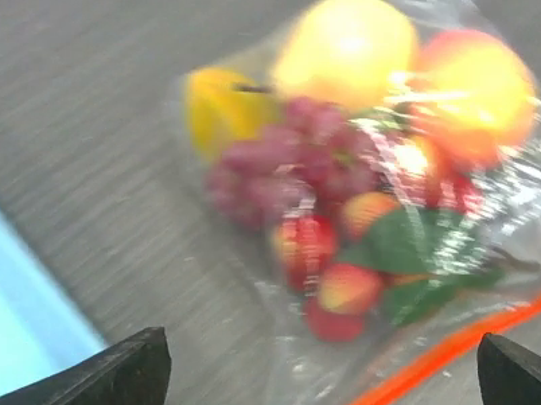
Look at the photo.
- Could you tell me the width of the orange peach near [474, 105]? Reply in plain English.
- Around 76 mm, I'd say.
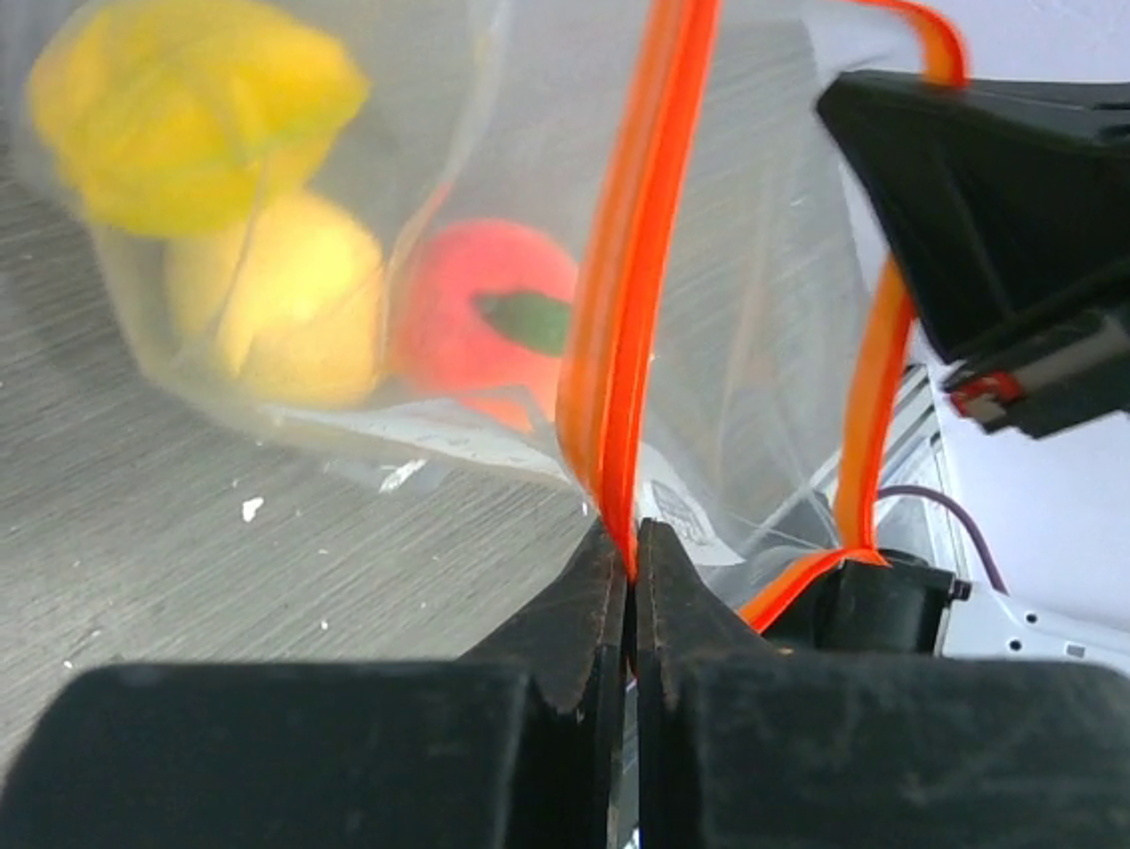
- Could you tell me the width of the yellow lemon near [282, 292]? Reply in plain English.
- Around 84 mm, I'd say.
